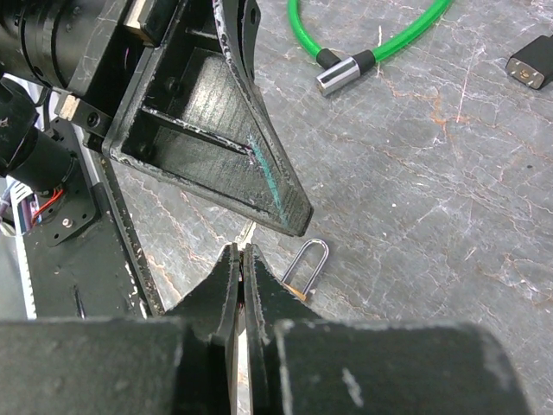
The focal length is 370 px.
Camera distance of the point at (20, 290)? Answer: 15.4 inches
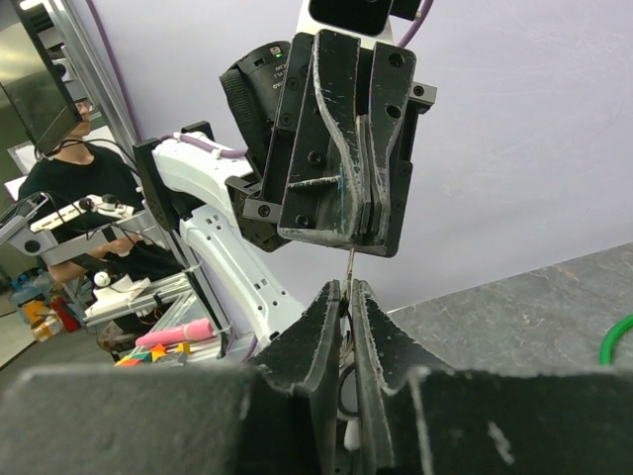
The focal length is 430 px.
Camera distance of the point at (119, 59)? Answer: 29.2 inches
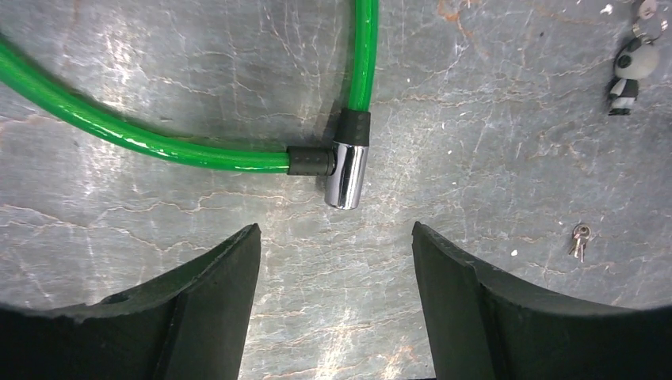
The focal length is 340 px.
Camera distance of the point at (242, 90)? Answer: 7.1 inches
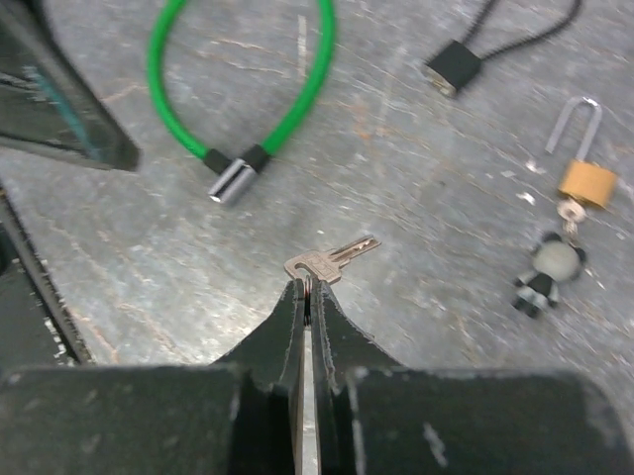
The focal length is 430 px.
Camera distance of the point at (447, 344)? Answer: 11.8 inches
